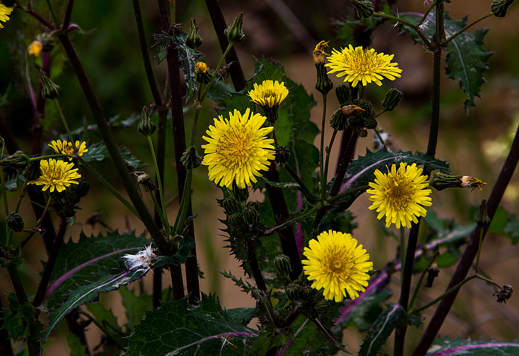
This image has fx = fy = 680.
Q: How far does the camera sit from the white pappus tuft?
A) 6.5 cm
B) 23.0 cm
C) 3.5 cm
D) 12.3 cm
A: B
Q: From the serrated leaf at (458, 53), how far is the white pappus tuft at (140, 259)?
A) 21.2 cm
B) 7.7 cm
C) 15.1 cm
D) 10.8 cm
A: C
Q: The serrated leaf at (458, 53): less than 46 cm from camera?
A) No
B) Yes
A: B
Q: How far is the spot at pixel (340, 266) to the spot at pixel (312, 226)?
A) 0.8 cm
B) 2.0 cm
C) 1.3 cm
D) 3.1 cm
A: D
Q: How far is the spot at pixel (416, 187) to the spot at pixel (310, 200)?
A) 3.7 cm
B) 2.6 cm
C) 1.9 cm
A: A
Q: Determine whether the spot at pixel (416, 187) is positioned at a distance of less than 10 cm from the camera.
A) No
B) Yes
A: A
